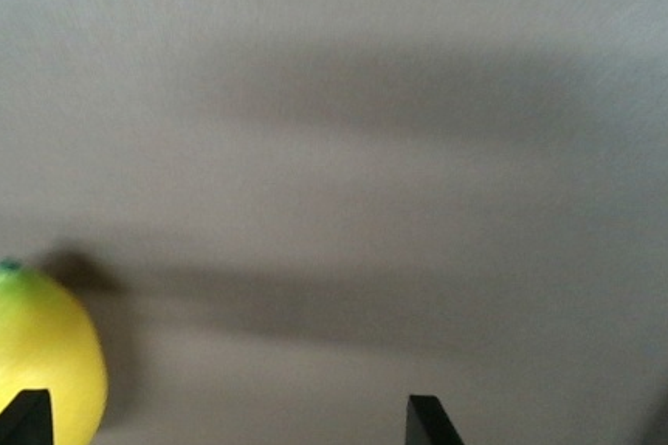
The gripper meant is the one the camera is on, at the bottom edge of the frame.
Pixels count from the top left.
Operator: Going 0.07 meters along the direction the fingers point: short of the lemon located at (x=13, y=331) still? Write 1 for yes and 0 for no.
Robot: 0
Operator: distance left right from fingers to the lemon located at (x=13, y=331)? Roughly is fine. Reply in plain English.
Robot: From here, 0.08 meters to the left.
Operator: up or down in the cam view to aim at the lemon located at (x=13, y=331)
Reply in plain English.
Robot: Camera frame says up.
